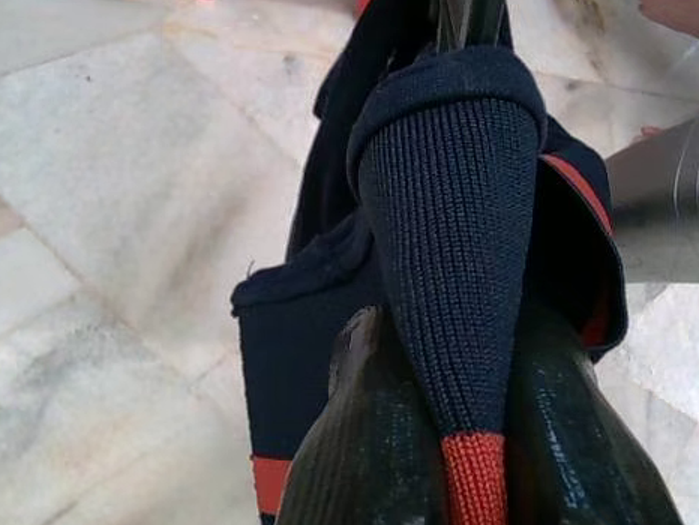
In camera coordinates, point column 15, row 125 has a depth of 0.856 meters.
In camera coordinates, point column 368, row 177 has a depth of 0.079 meters.
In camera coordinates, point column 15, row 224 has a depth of 0.806 meters.
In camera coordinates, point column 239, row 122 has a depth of 0.909 meters.
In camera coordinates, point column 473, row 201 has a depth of 0.069 meters.
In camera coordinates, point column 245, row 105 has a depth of 0.920 meters.
